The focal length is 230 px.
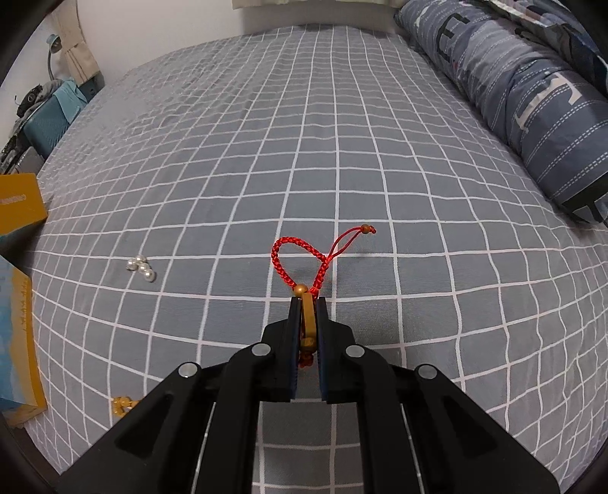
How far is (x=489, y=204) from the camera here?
210 mm

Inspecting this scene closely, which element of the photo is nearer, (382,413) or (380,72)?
(382,413)

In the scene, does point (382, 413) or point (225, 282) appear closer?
point (382, 413)

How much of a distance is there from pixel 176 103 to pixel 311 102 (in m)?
0.332

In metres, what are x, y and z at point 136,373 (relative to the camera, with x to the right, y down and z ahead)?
(-0.146, 0.106, 0.134)

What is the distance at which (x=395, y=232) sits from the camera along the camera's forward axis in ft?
0.649

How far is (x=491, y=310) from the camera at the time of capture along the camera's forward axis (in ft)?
0.487

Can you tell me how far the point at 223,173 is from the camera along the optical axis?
25.5 centimetres

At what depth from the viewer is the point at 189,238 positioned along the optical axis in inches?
8.02

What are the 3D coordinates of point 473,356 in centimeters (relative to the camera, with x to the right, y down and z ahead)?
(12.6, 8.5, 13.4)

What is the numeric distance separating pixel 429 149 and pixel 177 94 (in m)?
0.611

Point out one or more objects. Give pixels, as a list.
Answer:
- teal bag (53,114)
- folded blue striped quilt (531,98)
- red braided cord bracelet (288,251)

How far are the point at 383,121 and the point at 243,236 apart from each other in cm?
27.6

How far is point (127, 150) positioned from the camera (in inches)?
12.73

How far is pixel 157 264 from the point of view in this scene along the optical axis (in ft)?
0.621

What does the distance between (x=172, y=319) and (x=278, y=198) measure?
150mm

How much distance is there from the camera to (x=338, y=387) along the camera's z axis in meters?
0.065

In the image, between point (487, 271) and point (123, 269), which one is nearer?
point (487, 271)
